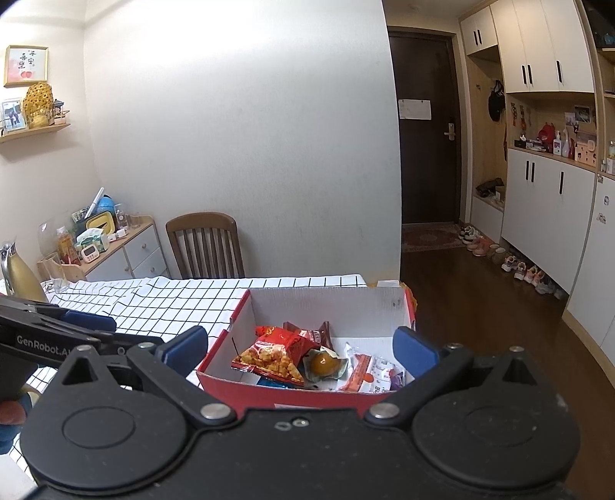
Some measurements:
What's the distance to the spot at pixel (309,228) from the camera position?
1.39 m
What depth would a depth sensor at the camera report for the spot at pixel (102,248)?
1.04 m
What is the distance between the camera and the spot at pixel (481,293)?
1.76 m
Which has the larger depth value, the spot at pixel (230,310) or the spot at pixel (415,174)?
the spot at pixel (415,174)
